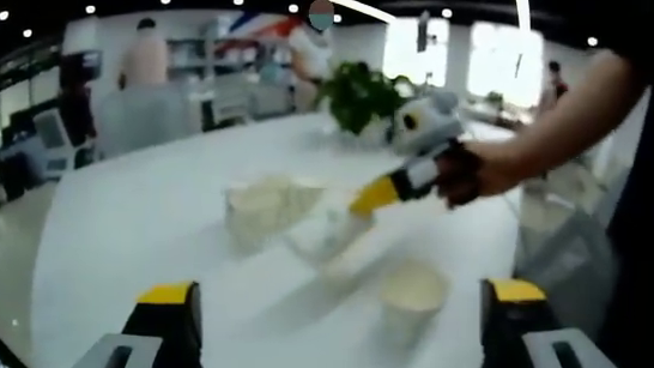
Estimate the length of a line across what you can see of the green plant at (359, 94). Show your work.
Actual size ≈ 24.0 cm
Endpoints: (335, 70), (384, 118)
Apparent size = √((384 − 335)² + (118 − 70)²) = 69 px
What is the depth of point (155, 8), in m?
3.11
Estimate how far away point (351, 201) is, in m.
0.27
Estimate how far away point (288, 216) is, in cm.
44.1
